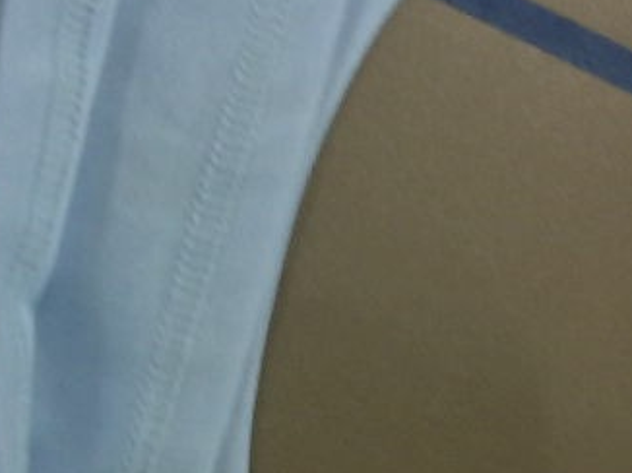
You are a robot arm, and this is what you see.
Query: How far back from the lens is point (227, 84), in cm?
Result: About 19.5 cm.
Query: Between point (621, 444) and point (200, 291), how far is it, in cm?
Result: About 10.1 cm.
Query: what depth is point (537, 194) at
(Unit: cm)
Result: About 20.7 cm.
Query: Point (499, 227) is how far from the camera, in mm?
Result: About 205 mm.
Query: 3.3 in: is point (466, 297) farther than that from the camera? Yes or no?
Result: Yes.
